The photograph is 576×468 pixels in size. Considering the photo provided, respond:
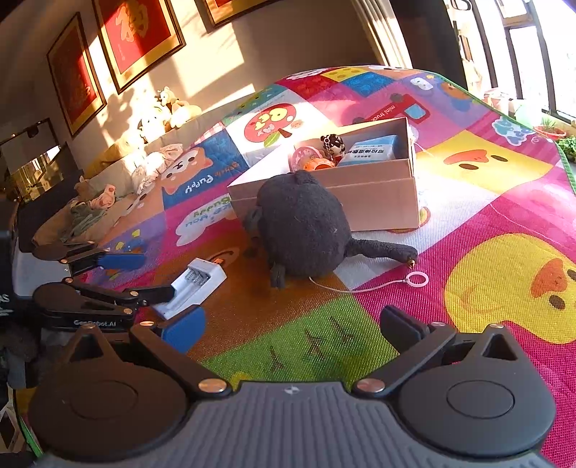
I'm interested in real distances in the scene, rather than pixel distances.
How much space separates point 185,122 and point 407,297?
1.537 m

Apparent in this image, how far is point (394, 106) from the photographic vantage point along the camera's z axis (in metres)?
0.467

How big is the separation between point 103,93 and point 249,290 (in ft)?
7.612

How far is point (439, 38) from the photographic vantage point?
75.4cm

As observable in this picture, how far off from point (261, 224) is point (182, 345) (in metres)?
0.117

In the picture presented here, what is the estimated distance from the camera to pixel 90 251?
0.773ft

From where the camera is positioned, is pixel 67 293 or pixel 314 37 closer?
pixel 67 293

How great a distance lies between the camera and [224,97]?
142.6 cm

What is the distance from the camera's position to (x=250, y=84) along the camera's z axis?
1355 mm

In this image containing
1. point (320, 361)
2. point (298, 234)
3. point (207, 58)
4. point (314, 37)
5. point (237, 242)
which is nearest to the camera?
point (320, 361)

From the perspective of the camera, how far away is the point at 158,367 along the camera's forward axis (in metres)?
0.063

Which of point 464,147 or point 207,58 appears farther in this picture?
point 207,58

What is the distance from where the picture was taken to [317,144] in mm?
393

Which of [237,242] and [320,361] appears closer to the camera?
[320,361]

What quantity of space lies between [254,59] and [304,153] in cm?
127.3

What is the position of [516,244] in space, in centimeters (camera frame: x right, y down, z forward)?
(18.4, 0.2, 16.1)

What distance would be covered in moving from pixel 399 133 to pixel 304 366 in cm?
33.1

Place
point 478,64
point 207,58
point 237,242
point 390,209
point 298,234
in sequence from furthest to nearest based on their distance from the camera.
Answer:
1. point 478,64
2. point 207,58
3. point 237,242
4. point 390,209
5. point 298,234

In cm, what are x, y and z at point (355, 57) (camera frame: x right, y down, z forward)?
(33.7, -95.9, 112.4)

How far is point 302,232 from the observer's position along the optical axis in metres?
0.191

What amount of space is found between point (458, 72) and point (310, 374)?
4.181 feet

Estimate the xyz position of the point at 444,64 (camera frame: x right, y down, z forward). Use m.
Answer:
(0.654, -0.759, 0.818)

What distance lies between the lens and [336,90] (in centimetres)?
53.9
